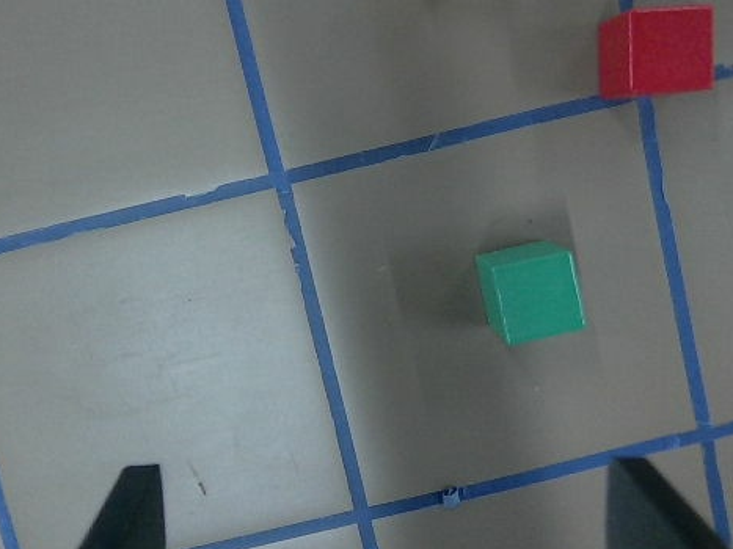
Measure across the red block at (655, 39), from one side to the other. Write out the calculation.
Actual size ≈ 4.9 cm
Opposite edges: (653, 8), (659, 92)
Size in the image = √((659 − 653)² + (92 − 8)²) = 84 px
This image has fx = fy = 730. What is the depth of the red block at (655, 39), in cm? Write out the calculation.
Distance = focal length × actual size ÷ size in the image = 730 × 4.9 ÷ 84 = 42.6 cm
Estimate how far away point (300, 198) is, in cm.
47.9
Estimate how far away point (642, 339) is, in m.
0.490
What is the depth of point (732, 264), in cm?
48.6
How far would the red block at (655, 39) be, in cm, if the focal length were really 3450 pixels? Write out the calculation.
Distance = focal length × actual size ÷ size in the image = 3450 × 4.9 ÷ 84 = 201.2 cm
